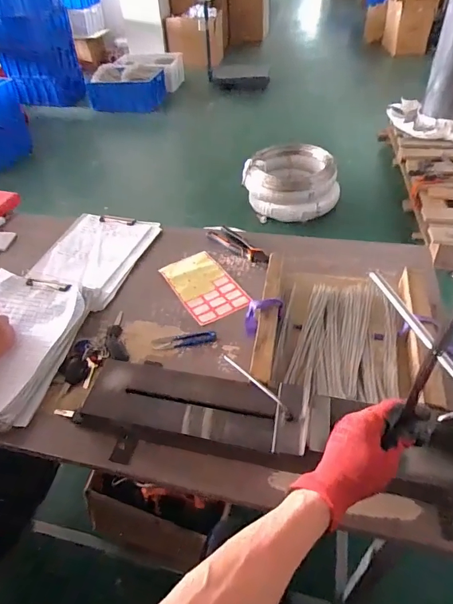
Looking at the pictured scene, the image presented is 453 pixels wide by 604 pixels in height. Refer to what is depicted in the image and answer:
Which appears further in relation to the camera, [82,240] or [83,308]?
[82,240]

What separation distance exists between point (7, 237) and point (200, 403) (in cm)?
66.8

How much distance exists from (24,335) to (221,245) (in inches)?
16.90

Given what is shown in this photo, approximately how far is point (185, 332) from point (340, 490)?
1.265 feet

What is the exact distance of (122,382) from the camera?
63.0 cm

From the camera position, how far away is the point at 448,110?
6.927 ft

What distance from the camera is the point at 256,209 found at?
197.2cm

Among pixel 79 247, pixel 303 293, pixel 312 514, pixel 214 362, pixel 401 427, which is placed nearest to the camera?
pixel 312 514

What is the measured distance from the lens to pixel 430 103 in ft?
7.03

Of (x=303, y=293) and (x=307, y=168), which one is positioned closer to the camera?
(x=303, y=293)

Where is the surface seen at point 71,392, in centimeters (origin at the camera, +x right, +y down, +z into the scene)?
(-25.2, 14.6, 66.3)

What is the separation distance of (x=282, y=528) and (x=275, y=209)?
64.73 inches

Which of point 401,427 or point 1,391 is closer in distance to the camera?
point 401,427

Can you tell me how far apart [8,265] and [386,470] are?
3.032 feet

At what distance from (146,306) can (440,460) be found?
52.3cm

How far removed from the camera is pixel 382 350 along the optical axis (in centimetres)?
67.7

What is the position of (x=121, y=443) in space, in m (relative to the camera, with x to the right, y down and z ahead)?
(-0.155, 0.206, 0.605)

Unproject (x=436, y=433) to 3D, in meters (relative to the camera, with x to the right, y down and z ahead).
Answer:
(0.258, 0.162, 0.537)

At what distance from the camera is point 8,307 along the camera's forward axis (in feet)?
2.45

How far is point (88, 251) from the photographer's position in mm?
904

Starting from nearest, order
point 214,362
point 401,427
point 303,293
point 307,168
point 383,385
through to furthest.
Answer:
point 401,427 < point 383,385 < point 214,362 < point 303,293 < point 307,168

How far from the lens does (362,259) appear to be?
875mm

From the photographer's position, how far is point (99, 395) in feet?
2.02
